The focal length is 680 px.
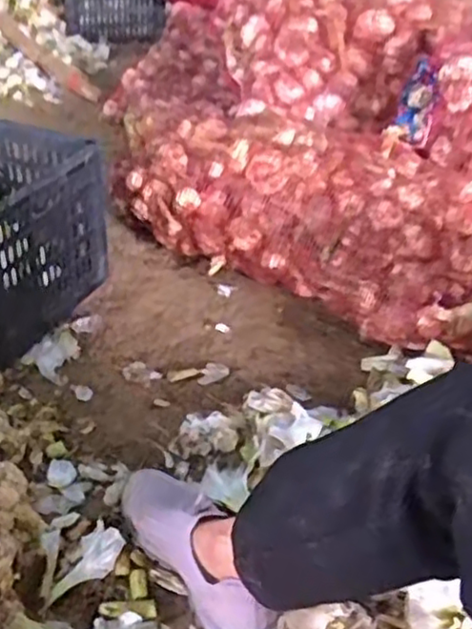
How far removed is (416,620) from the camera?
646mm

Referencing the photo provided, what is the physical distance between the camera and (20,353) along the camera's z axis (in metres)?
0.944

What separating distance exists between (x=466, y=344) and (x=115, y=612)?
0.661 m

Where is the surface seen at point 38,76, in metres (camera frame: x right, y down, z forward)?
(-0.520, -0.609, 1.869)

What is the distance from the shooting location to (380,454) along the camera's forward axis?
18.37 inches

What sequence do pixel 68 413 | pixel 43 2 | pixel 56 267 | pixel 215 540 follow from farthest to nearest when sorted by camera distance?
pixel 43 2
pixel 56 267
pixel 68 413
pixel 215 540

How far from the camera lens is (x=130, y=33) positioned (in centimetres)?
216.4

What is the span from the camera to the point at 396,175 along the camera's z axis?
1136mm

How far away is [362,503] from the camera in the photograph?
472 mm

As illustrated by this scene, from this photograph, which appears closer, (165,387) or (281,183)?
(165,387)

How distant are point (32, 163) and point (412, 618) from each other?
84.9cm

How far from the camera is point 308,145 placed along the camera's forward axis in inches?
45.61

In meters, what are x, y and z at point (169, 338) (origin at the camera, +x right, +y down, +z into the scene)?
(-0.102, 0.038, 1.036)

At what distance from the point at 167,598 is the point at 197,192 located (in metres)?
0.689

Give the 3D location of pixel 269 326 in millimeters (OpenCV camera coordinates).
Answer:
(51, 22, 1104)

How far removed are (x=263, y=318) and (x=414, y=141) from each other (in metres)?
0.387

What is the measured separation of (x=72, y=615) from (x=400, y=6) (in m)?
1.244

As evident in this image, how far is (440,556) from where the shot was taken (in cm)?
45.9

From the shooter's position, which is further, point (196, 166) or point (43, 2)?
point (43, 2)

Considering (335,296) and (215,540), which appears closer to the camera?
(215,540)

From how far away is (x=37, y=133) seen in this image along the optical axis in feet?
3.549

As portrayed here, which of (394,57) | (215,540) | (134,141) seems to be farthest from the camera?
(394,57)

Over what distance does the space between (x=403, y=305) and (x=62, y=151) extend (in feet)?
1.819
